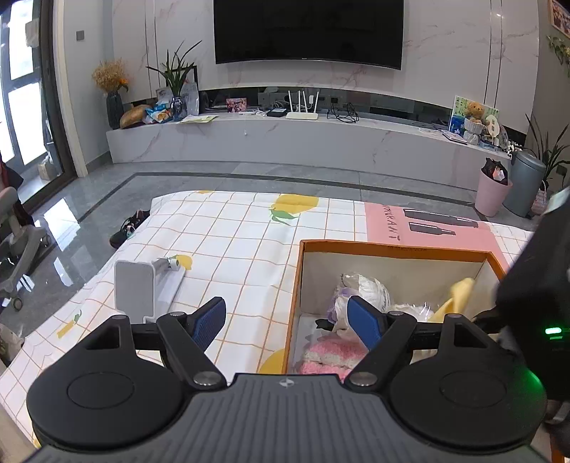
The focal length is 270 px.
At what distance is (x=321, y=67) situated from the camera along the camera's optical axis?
144.1 cm

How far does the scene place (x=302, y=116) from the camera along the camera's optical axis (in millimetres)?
1495

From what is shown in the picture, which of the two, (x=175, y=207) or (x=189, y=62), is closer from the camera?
(x=175, y=207)

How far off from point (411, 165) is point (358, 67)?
2.323ft

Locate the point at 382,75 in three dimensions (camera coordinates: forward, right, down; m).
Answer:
(1.391, 0.616, -1.036)

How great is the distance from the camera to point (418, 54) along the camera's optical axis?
1.234 meters

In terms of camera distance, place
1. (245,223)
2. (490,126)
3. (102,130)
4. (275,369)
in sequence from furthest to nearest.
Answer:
(102,130), (490,126), (245,223), (275,369)

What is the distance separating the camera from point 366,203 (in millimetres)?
490

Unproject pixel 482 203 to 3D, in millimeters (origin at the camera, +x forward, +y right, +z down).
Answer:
(1198, 1114, -196)

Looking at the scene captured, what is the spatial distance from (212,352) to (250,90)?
1796 mm

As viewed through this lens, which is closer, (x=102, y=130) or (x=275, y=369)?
(x=275, y=369)

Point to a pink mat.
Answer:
[439, 242]

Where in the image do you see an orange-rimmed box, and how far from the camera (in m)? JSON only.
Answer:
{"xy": [392, 250], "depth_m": 0.236}

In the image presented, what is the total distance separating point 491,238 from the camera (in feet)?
1.339

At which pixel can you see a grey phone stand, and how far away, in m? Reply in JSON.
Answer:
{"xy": [142, 285], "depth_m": 0.268}

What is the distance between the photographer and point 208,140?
1639 mm

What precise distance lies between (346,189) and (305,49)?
0.906 m

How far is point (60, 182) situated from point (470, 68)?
3.221 meters

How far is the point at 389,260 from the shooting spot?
0.800 ft

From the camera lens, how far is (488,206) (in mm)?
1172
